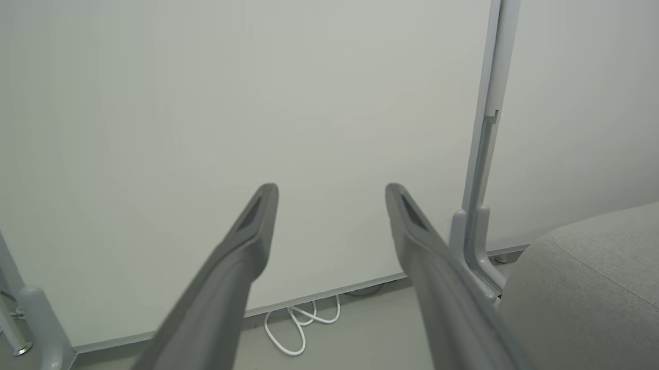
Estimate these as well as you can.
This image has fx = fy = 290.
Relative to the camera, is the spot at column 510, row 252 nearer than the spot at column 42, row 263? Format: JSON
=> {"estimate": false}
what is distance between the spot at column 402, row 118 and the spot at column 316, row 227
(in cm) Format: JSON
=> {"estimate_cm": 30.9}
Which of these two is further from the camera: the spot at column 332, row 140, the spot at column 645, row 65? Format: JSON
=> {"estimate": "spot at column 645, row 65"}
Between the spot at column 332, row 140 and the spot at column 510, row 252, how far is it in cm? Format: JSON
=> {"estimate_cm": 70.8}
How far off is the spot at column 316, row 227 from whoever took this picture in cm? Format: JSON
=> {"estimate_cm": 64.9}
How far apart are the spot at column 432, row 167 and the spot at column 42, row 263 in real space, point to point in cm? Format: JSON
=> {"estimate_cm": 81.9}
